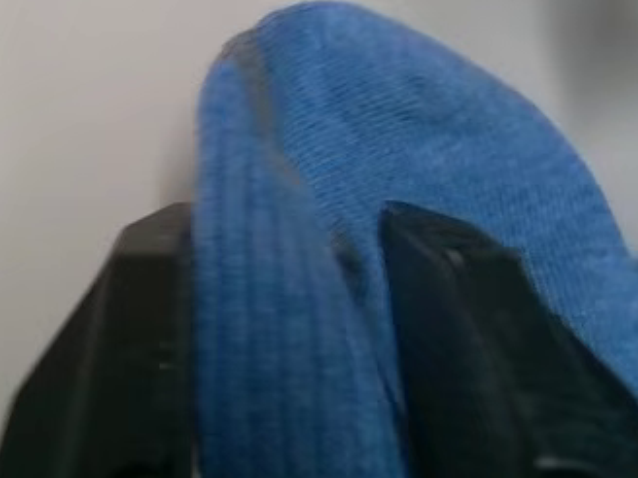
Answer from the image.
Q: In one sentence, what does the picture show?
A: It shows a close-up of a blue knitted fabric item between the dark fingers of a gripper, against a pale surface.
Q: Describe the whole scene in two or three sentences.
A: A blue knitted fabric item, which looks like a sock or similar garment, is seen up close between two dark gripper fingers. Part of it is ribbed, and a greyish band runs along near its upper edge. The background is a plain, pale surface, and the picture is somewhat blurry.
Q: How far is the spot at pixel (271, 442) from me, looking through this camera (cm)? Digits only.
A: 7.0
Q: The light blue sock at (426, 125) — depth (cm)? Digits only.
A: 11.4
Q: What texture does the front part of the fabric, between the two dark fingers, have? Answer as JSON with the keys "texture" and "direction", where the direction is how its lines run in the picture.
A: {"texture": "ribbed", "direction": "roughly vertical"}
